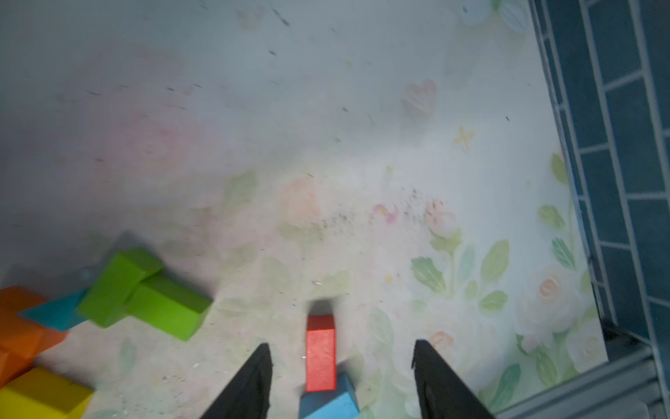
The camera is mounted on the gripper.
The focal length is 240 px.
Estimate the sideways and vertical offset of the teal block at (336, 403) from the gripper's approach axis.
left: 0.001 m, then down: 0.179 m
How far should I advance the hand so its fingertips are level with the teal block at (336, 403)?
0.070 m
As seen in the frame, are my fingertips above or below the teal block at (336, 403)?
above
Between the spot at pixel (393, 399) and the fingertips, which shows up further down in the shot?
the spot at pixel (393, 399)
